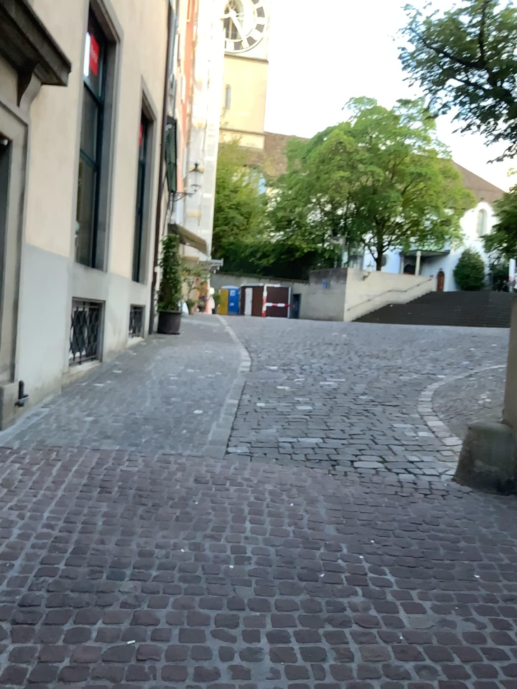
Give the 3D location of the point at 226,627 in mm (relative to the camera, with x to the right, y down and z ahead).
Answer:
(-125, 1158, 2297)

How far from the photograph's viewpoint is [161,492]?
367 centimetres

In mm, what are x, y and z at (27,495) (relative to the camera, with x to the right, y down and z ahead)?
(-1394, 957, 3480)

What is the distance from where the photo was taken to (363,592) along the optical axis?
2.63m

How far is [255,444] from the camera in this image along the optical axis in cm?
486

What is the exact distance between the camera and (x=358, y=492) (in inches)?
154

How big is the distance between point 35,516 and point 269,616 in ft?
5.00

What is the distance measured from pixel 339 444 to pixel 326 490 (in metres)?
0.96

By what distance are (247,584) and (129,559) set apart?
598 millimetres

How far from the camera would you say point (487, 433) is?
4023 millimetres

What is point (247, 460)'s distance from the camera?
14.8 feet

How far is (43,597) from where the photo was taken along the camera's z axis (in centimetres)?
243

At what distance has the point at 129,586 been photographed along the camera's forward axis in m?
2.55

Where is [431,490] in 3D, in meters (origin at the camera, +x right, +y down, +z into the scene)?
(1.21, 1.07, 4.02)

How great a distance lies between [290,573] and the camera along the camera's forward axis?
2766mm

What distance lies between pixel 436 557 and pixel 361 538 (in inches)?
16.0
